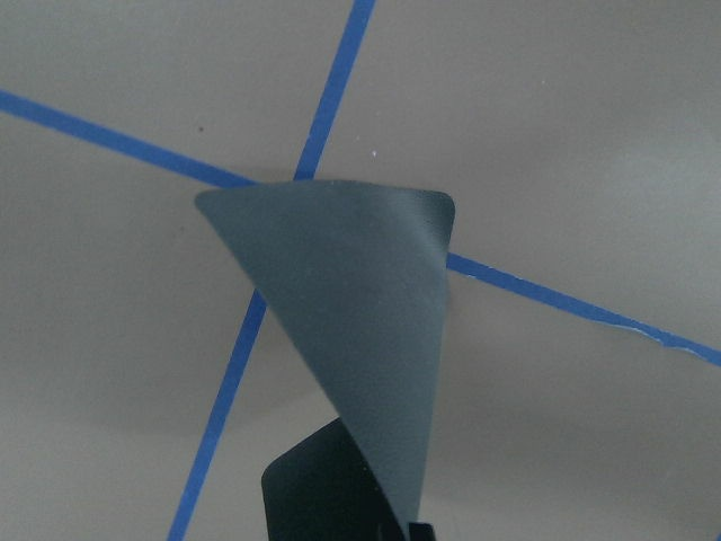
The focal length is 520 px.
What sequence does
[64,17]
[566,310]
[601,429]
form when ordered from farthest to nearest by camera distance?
[601,429], [566,310], [64,17]

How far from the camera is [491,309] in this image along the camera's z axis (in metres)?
0.30

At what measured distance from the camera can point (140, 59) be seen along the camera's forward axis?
250 mm

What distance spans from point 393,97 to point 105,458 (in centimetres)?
27.0

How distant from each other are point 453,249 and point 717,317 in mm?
191

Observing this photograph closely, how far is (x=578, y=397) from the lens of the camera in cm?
32.7

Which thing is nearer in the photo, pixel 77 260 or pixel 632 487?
pixel 77 260

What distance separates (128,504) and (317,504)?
0.665ft

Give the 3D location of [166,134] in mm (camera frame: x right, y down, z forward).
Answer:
(-98, -68, 262)

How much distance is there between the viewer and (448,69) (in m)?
0.27

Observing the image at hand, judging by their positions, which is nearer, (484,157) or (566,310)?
(484,157)

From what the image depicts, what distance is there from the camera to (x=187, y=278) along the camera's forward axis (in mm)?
284

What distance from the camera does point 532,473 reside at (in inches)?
13.31

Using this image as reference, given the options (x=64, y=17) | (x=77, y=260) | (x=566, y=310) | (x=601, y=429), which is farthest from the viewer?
(x=601, y=429)

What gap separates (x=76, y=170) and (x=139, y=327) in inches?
3.49

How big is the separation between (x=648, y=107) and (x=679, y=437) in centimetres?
21.6

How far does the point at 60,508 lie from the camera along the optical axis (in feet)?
1.05

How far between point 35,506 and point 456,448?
26.2cm

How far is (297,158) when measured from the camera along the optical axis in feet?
0.90

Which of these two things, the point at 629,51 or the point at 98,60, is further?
the point at 629,51

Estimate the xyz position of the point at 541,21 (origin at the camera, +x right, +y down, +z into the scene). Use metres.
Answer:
(0.095, -0.130, 0.274)

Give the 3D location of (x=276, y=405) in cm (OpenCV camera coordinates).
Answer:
(-5.1, 8.2, 31.3)

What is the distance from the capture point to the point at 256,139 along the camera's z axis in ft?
0.88
